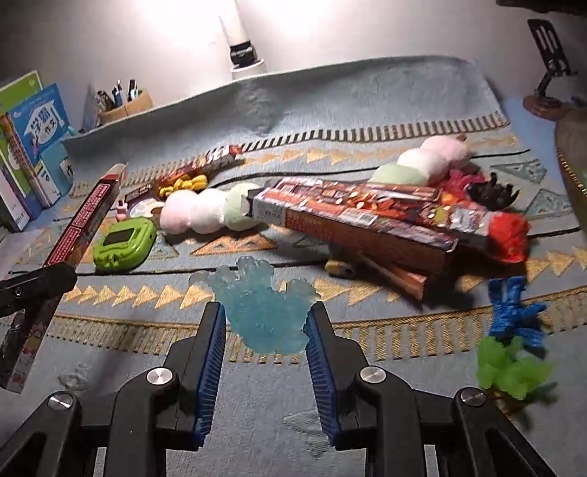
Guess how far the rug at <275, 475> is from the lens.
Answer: 14.6 centimetres.
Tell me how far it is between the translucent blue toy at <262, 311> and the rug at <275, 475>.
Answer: 10.5 centimetres.
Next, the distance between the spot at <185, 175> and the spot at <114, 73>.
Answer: 30.0 centimetres.
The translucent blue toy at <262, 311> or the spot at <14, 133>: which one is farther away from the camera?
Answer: The spot at <14, 133>.
